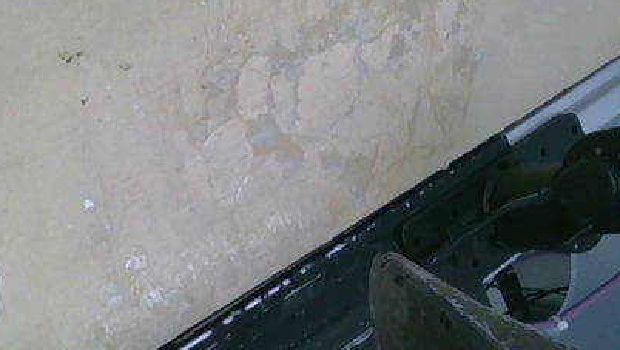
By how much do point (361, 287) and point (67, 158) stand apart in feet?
0.712

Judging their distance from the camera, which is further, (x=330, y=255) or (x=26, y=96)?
(x=330, y=255)

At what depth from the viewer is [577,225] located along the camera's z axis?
1.393 ft

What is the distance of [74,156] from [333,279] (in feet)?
0.625

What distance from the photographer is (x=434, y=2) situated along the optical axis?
50.7 cm

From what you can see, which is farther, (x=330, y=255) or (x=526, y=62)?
(x=526, y=62)

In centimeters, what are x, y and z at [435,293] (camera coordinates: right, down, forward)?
(2.1, 2.0, 11.6)

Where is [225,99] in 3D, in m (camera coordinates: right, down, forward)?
(-0.054, -0.048, 0.417)

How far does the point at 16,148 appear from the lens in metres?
0.349

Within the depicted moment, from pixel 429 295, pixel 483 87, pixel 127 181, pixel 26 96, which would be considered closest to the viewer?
pixel 429 295

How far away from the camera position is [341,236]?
46.2cm

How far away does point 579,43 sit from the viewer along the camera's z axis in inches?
23.12

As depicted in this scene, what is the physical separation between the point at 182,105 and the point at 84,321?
5.54 inches

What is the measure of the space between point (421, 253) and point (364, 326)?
0.066 m

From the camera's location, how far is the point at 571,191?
0.423 metres

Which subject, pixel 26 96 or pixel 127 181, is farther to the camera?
pixel 127 181

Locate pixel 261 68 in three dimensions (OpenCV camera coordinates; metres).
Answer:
(-0.033, -0.069, 0.431)

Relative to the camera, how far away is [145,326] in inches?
15.25

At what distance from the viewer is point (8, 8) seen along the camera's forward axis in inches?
13.69

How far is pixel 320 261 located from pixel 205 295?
0.083 metres

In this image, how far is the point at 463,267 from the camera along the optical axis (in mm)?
502

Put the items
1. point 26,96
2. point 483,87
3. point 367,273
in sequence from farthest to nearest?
point 483,87, point 367,273, point 26,96

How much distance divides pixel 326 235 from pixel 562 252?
0.158m
